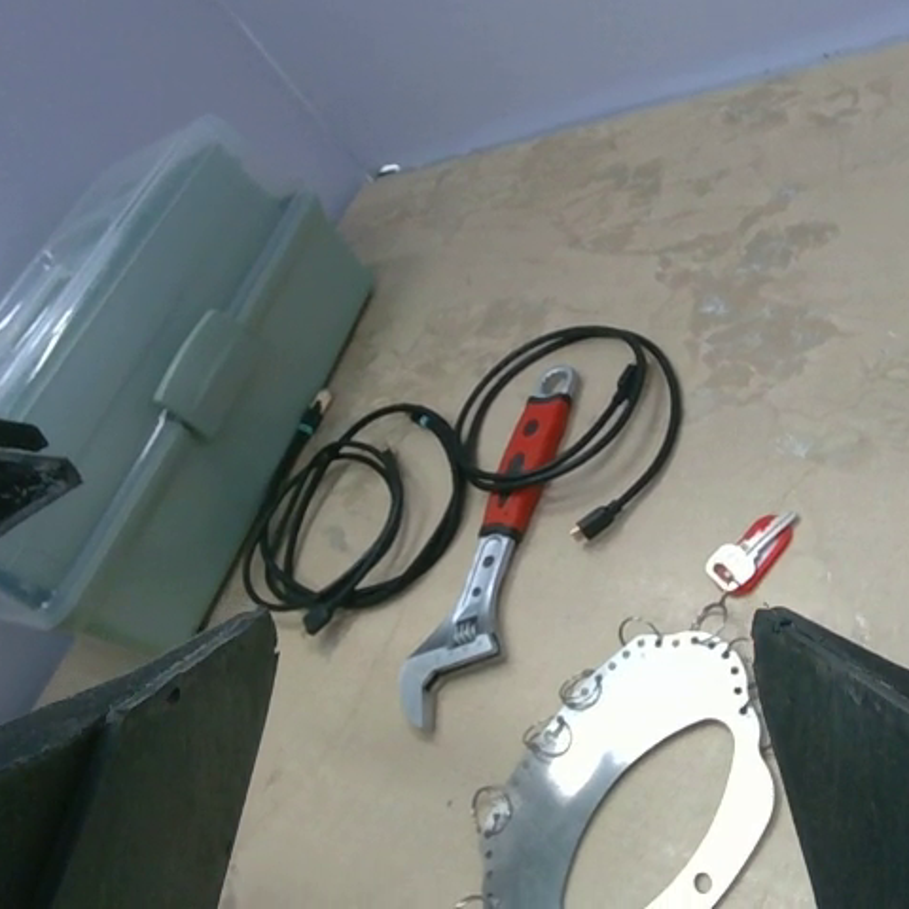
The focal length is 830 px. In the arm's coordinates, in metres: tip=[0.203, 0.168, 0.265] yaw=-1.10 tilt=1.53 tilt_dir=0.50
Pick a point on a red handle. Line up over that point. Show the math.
Red handle: at (540, 427)
Spot straight below the gripper: (878, 895)
Offset right in the picture: about -0.133 m
Offset up in the picture: about 0.293 m
Picture right, in the arm's axes = (cos(yaw), sin(yaw)) = (cos(-1.10), sin(-1.10)) = (0.454, -0.891)
Picture up, in the arm's axes = (-sin(yaw), cos(yaw)) = (0.891, 0.454)
Move = offset right * picture right + offset up * picture up = -0.133 * (0.454, -0.891) + 0.293 * (0.891, 0.454) = (0.201, 0.252) m
Goal = tip + move = (0.203, 0.168) + (0.201, 0.252) = (0.404, 0.420) m
Distance to move = sqrt(0.201^2 + 0.252^2) = 0.322 m
Lined up before moving (within 0.02 m)? 0.322 >= 0.02, so no
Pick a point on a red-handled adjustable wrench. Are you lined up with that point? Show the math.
Red-handled adjustable wrench: at (461, 644)
Spot straight below the gripper: (878, 895)
Offset right in the picture: about -0.191 m
Offset up in the picture: about 0.153 m
Picture right, in the arm's axes = (cos(yaw), sin(yaw)) = (cos(-1.10), sin(-1.10)) = (0.454, -0.891)
Picture up, in the arm's axes = (-sin(yaw), cos(yaw)) = (0.891, 0.454)
Move = offset right * picture right + offset up * picture up = -0.191 * (0.454, -0.891) + 0.153 * (0.891, 0.454) = (0.050, 0.240) m
Goal = tip + move = (0.203, 0.168) + (0.050, 0.240) = (0.253, 0.408) m
Distance to move = sqrt(0.050^2 + 0.240^2) = 0.245 m
Lined up (within 0.02 m)? 0.245 >= 0.02, so no
